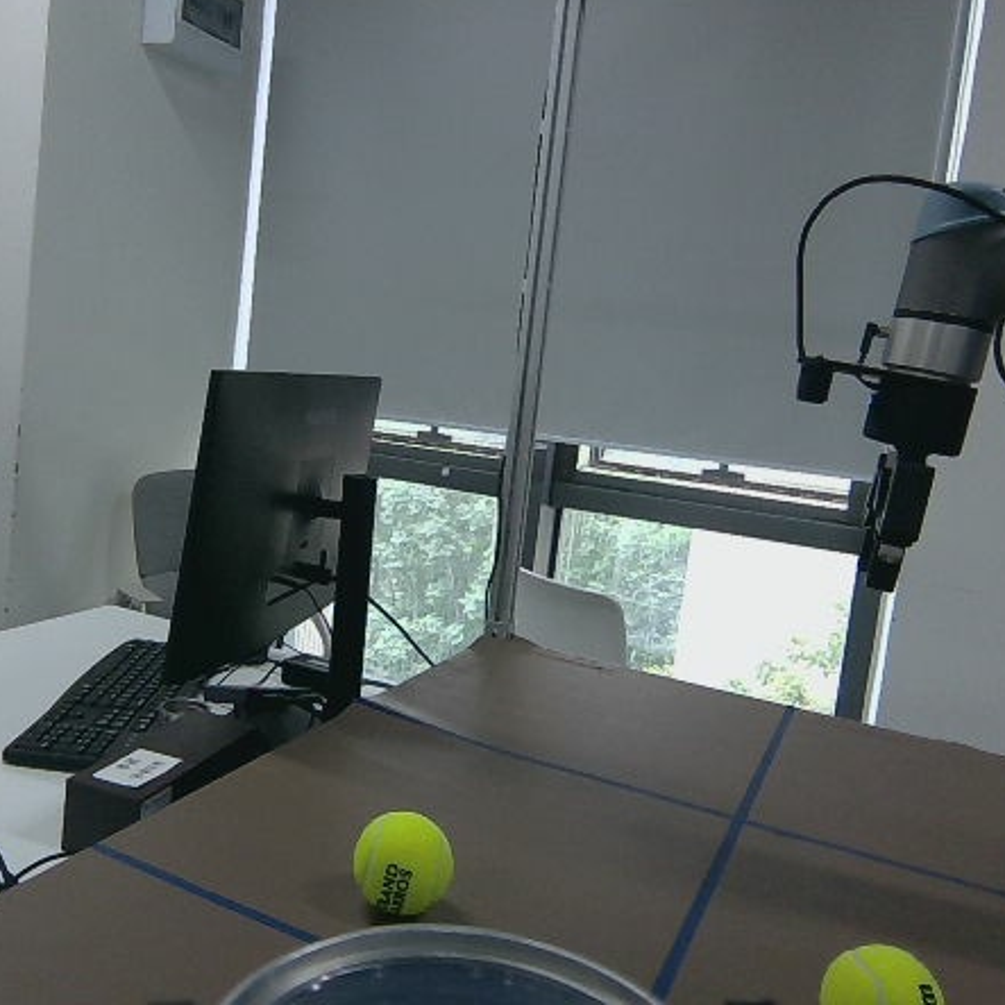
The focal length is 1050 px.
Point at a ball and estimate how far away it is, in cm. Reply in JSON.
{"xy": [400, 856], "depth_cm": 70.8}
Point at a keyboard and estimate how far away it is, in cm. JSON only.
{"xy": [98, 720], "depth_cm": 122.7}
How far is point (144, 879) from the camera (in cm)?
73.3
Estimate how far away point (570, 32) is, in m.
1.403
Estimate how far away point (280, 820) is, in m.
0.846
